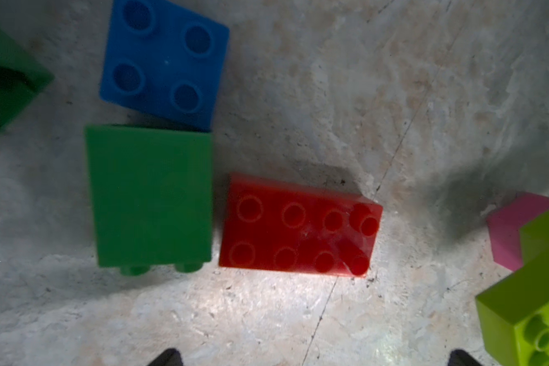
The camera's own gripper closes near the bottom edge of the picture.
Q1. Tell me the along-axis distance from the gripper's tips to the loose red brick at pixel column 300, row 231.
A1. 30 mm

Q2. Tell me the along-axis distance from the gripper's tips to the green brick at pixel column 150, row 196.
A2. 11 mm

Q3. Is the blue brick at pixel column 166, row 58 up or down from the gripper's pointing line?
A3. up

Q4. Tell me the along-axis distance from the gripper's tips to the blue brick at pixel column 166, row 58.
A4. 31 mm

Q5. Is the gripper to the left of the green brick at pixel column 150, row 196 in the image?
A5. nope

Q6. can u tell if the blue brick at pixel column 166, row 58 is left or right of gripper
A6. left

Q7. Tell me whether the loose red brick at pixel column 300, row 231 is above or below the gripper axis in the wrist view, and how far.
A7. up by 29 mm

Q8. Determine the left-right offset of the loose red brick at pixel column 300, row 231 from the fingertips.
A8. left by 6 mm

